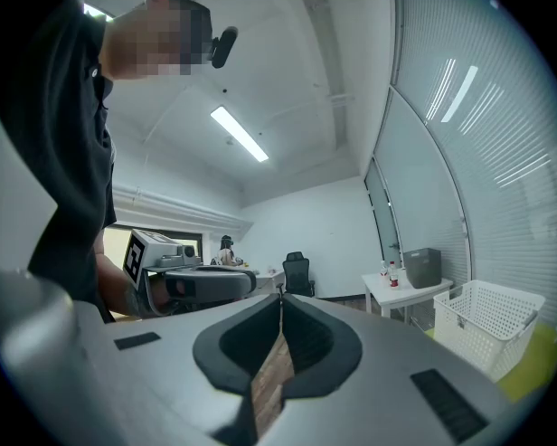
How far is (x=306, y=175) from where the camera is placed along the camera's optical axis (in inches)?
117.93

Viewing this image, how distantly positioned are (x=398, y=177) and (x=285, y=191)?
7.549ft

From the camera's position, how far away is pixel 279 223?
10.088 ft

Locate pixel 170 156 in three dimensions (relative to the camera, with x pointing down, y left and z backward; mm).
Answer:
(-1190, 1931, -1961)

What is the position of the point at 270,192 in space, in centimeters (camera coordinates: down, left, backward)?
(-75.4, 18.9, -330.9)

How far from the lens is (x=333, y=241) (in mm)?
2552

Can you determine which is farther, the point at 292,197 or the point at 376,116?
the point at 292,197

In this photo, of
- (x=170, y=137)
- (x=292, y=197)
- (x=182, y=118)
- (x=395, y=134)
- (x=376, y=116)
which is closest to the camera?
(x=395, y=134)

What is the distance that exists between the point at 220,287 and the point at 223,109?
184.9cm

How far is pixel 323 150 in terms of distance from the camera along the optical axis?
2917mm

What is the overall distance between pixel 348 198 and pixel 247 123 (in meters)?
2.346

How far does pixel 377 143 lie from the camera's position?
1.400m

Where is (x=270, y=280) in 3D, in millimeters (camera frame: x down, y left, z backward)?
(1132, 153, -2548)

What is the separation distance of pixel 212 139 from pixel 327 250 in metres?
3.033

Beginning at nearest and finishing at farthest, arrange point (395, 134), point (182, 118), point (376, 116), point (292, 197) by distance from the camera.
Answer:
point (395, 134), point (376, 116), point (182, 118), point (292, 197)

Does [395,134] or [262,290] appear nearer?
[395,134]

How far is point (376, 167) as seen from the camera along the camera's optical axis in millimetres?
1670

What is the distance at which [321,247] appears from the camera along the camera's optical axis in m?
2.628

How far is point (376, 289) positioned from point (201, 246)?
3.055m

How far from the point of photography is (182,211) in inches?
73.86

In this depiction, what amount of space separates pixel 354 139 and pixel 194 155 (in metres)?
3.145

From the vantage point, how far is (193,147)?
2.212 metres

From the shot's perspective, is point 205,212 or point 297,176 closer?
point 205,212
